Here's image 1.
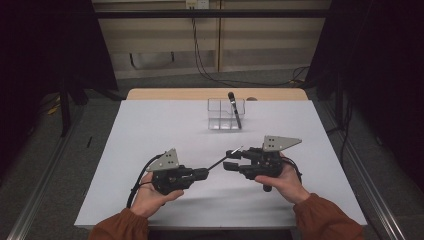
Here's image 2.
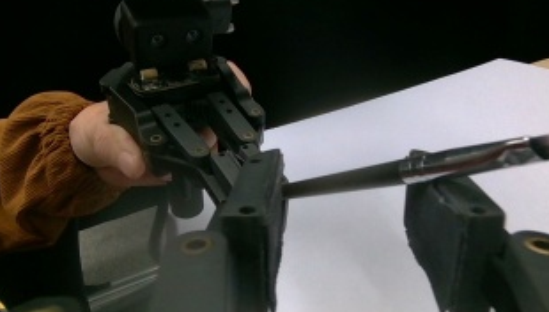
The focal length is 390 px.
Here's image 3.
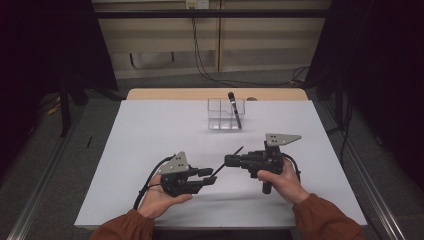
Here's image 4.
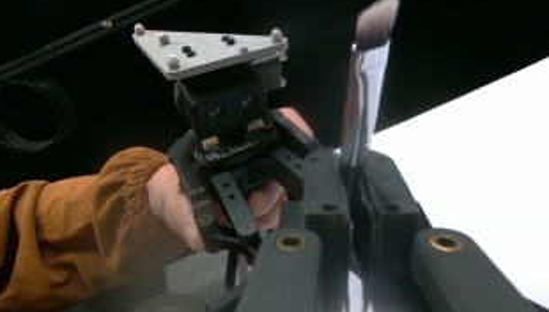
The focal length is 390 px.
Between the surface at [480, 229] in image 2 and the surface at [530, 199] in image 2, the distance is 10 in.
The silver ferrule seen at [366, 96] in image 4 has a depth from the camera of 3 in.
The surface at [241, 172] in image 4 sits 9 in from the camera.
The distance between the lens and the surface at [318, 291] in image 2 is 10 in.
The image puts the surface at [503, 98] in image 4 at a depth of 18 in.
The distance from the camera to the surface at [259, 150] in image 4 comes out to 9 in.
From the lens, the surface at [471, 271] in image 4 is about 2 in away.
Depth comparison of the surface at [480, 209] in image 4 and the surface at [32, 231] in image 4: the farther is the surface at [32, 231] in image 4.
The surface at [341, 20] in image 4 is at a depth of 38 in.
